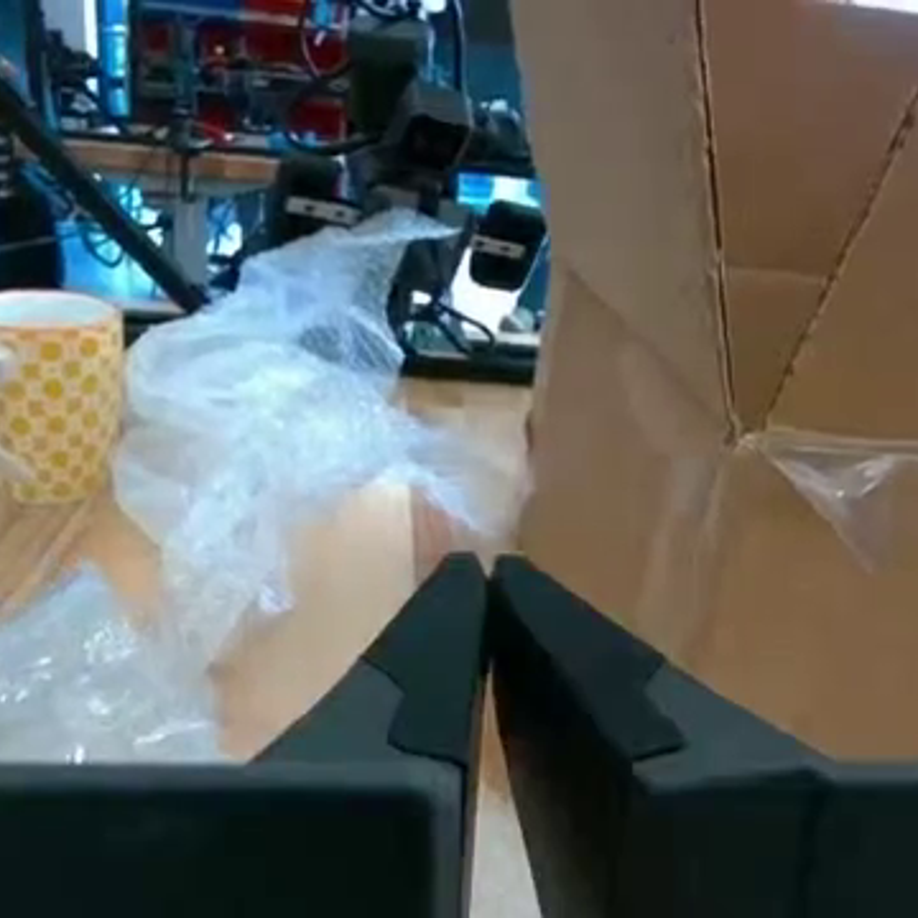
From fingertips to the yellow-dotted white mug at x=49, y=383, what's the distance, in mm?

about 364 millimeters

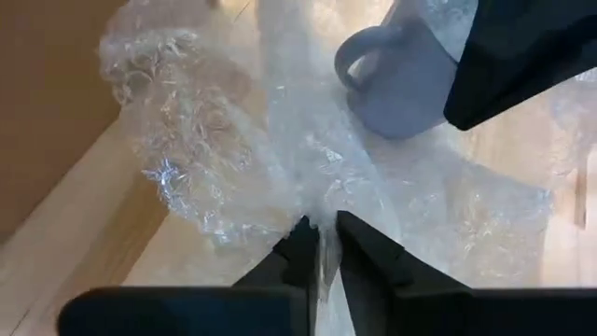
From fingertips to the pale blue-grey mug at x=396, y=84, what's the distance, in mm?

about 119 millimeters

